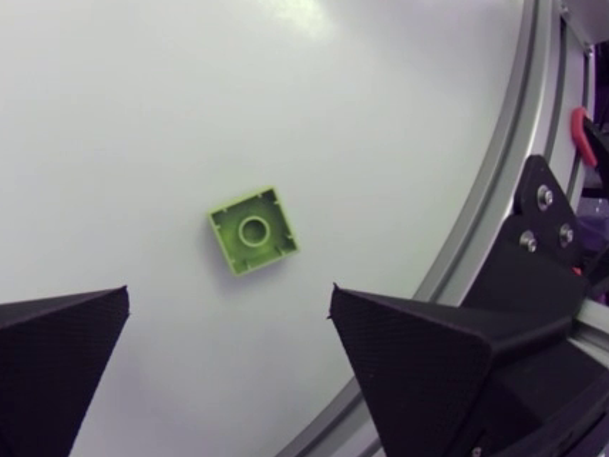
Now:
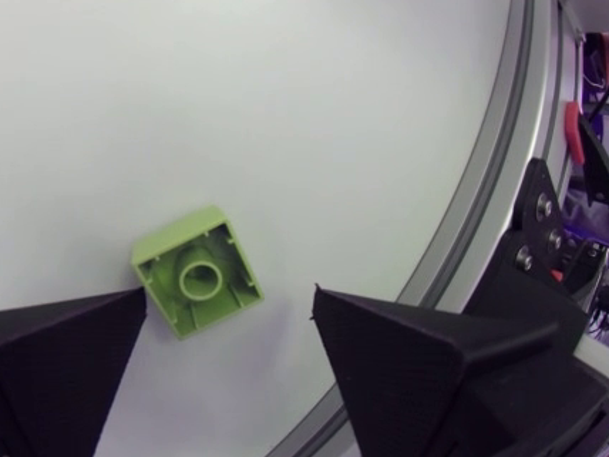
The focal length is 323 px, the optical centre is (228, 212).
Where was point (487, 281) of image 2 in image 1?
[492, 261]
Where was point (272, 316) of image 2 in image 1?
[307, 283]
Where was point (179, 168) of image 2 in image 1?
[241, 157]
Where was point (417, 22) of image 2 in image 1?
[426, 51]
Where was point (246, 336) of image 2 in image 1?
[285, 298]
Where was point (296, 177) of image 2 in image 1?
[327, 169]
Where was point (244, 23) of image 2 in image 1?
[288, 58]
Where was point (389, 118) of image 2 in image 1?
[402, 128]
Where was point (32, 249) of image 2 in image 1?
[125, 208]
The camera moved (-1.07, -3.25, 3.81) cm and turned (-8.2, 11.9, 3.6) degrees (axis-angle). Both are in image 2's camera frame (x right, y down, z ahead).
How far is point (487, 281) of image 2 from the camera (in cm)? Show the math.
In image 1: (492, 261)
Lens distortion: too large to triangulate
Depth ≈ 10.6 cm
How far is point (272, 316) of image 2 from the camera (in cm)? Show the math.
In image 1: (307, 283)
Lens distortion: small
Corrected for the turn = (307, 283) rotated by (8.2, -11.9, -3.6) degrees = (240, 231)
Shift in y = 231 - 316 = -85 px
Pixels from centre = 231 - 212 = 19 px
Depth = (focal length · move down - pixels from centre · move ahead) / shift = (323 · (-3.25) - 19 · 3.81) / (-85) = (-1049.75 - 72.39) / (-85) = -1122.14 / (-85) = 13.2 cm
